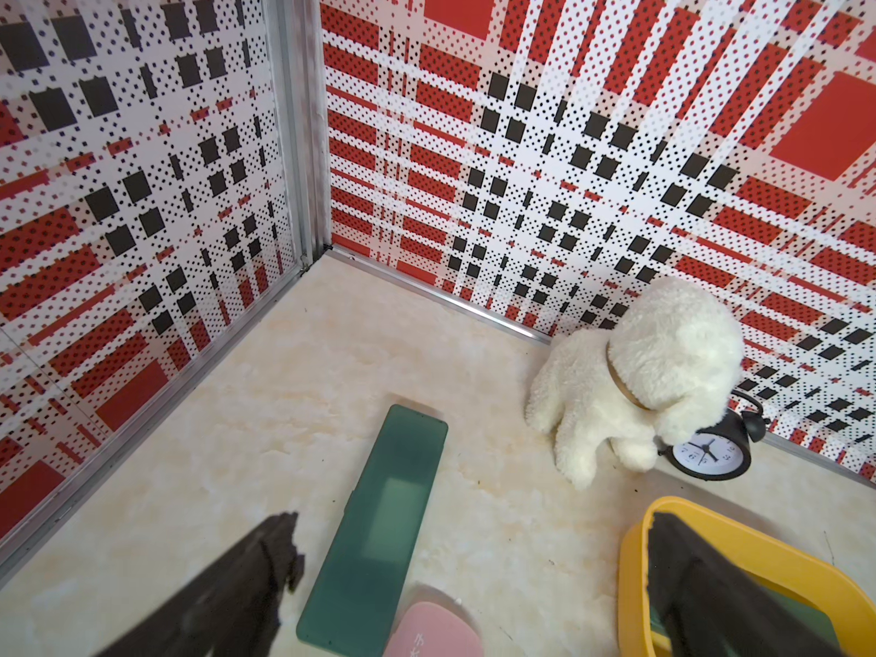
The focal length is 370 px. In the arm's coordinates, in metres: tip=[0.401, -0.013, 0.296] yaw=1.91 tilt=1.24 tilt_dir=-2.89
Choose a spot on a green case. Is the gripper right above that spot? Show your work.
Green case: pixel (351, 605)
Where the gripper would land: (378, 644)
Error right in the image ≈ -0.025 m
Error up in the image ≈ 0.022 m
Image right, in the arm's axes = (cos(yaw), sin(yaw)) = (cos(1.91), sin(1.91)) = (-0.333, 0.943)
Image up, in the arm's axes = (-sin(yaw), cos(yaw)) = (-0.943, -0.333)
Move = error right * image right + error up * image up = -0.025 * (-0.333, 0.943) + 0.022 * (-0.943, -0.333) = (-0.012, -0.031) m
New position = tip + move = (0.401, -0.013) + (-0.012, -0.031) = (0.389, -0.044) m
Length of the move = sqrt((-0.012)^2 + (-0.031)^2) = 0.033 m
Lined up (within 0.02 m)? 0.033 >= 0.02, so no
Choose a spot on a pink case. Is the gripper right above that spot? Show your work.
Pink case: pixel (431, 633)
Where the gripper would land: (378, 644)
Error right in the image ≈ 0.042 m
Error up in the image ≈ 0.008 m
Image right, in the arm's axes = (cos(yaw), sin(yaw)) = (cos(1.91), sin(1.91)) = (-0.333, 0.943)
Image up, in the arm's axes = (-sin(yaw), cos(yaw)) = (-0.943, -0.333)
Move = error right * image right + error up * image up = 0.042 * (-0.333, 0.943) + 0.008 * (-0.943, -0.333) = (-0.022, 0.037) m
New position = tip + move = (0.401, -0.013) + (-0.022, 0.037) = (0.379, 0.024) m
Length of the move = sqrt((-0.022)^2 + 0.037^2) = 0.043 m
Lined up (within 0.02 m)? 0.043 >= 0.02, so no
